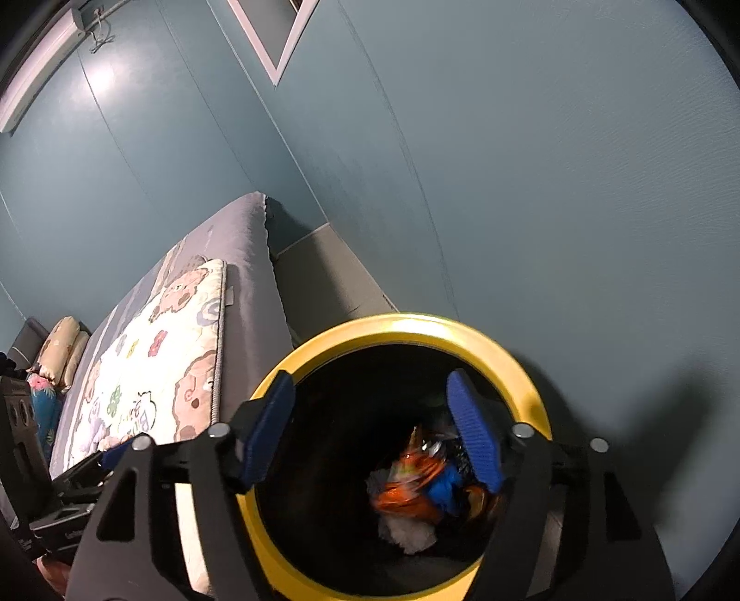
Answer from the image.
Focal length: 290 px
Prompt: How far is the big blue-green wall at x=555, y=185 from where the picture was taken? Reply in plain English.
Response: About 4.6 inches from the camera.

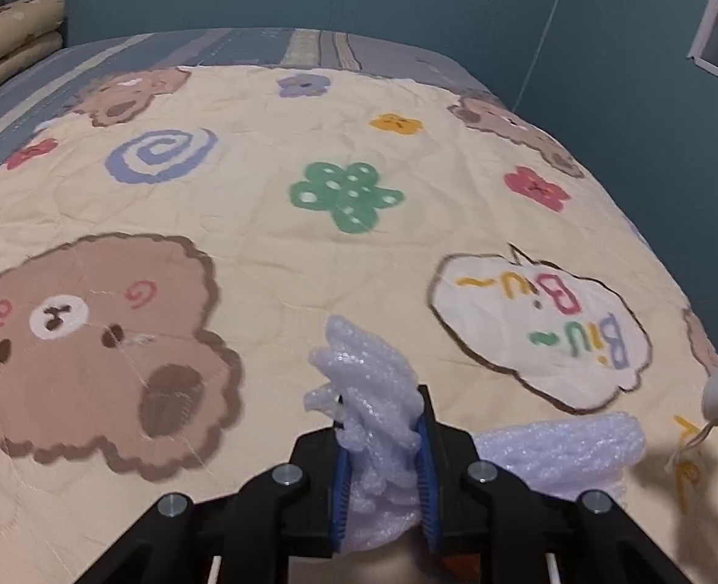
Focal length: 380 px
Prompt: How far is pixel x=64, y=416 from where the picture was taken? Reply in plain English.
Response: About 5.8 inches from the camera.

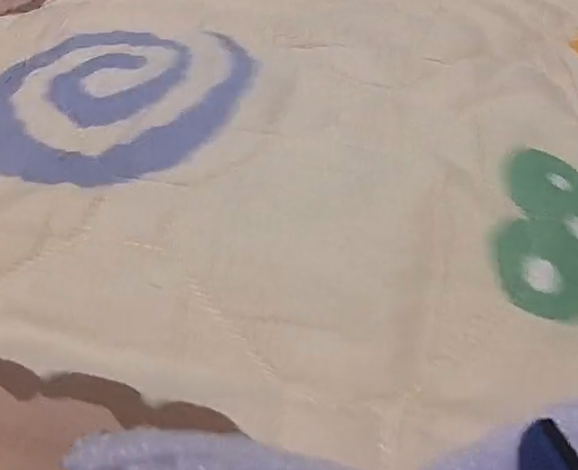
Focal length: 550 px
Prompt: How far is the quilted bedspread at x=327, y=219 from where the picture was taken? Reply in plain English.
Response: About 6.4 inches from the camera.

